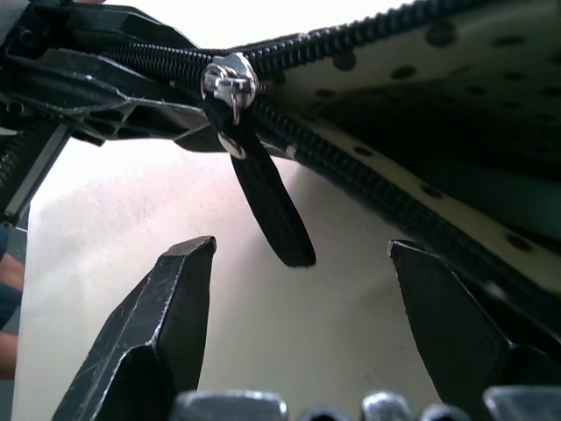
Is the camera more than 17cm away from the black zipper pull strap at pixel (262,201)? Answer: Nope.
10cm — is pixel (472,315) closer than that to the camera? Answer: Yep.
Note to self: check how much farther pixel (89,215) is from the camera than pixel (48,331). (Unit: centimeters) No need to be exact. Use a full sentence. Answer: Along the depth axis, pixel (89,215) lies beyond pixel (48,331) by 4cm.
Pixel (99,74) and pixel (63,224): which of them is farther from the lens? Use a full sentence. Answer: Of the two, pixel (99,74) and pixel (63,224), the farther is pixel (63,224).
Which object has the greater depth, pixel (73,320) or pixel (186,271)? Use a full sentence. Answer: Comparing how far pixel (73,320) and pixel (186,271) are from the camera, the farther is pixel (73,320).
